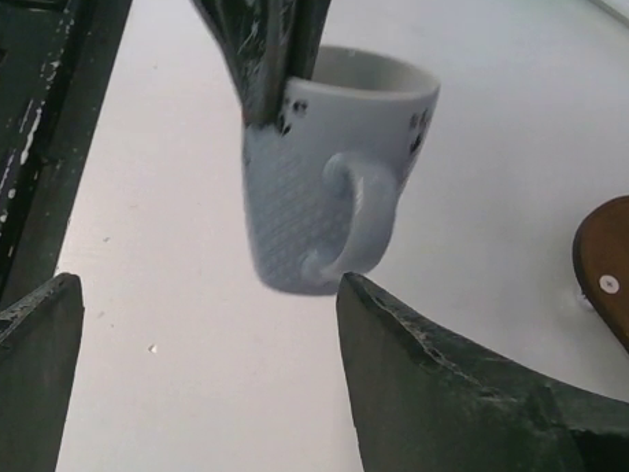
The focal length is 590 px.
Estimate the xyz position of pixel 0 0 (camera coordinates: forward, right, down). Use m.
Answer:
(0.427, -0.246, -0.186)

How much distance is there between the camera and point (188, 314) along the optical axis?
1.159 feet

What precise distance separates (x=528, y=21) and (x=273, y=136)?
383mm

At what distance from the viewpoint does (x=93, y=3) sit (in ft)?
1.473

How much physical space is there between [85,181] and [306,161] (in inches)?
9.24

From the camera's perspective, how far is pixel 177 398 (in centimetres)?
33.2

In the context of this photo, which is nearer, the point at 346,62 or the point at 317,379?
the point at 346,62

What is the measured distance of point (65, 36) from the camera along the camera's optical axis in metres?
0.425

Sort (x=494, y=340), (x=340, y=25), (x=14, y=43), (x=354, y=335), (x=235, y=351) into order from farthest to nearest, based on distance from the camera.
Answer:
(x=340, y=25) > (x=14, y=43) > (x=494, y=340) > (x=235, y=351) > (x=354, y=335)

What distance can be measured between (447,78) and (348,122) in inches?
11.84

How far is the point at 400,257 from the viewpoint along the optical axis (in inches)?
15.53

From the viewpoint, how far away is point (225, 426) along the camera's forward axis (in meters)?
0.330

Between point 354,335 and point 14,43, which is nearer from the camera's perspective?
point 354,335

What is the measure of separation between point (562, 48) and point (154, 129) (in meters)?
0.328

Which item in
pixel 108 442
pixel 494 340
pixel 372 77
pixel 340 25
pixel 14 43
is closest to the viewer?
pixel 372 77

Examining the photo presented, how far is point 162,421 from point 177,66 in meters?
0.257

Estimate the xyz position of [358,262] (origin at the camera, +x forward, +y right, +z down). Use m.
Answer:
(0.190, 0.013, 0.008)

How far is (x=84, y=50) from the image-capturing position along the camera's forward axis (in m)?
0.428

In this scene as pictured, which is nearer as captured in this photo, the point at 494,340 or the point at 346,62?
the point at 346,62

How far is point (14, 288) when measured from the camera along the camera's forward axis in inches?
13.64

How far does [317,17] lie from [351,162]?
47 millimetres

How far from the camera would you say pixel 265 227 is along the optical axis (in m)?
0.223

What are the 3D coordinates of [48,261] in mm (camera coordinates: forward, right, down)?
(355, -169, 16)
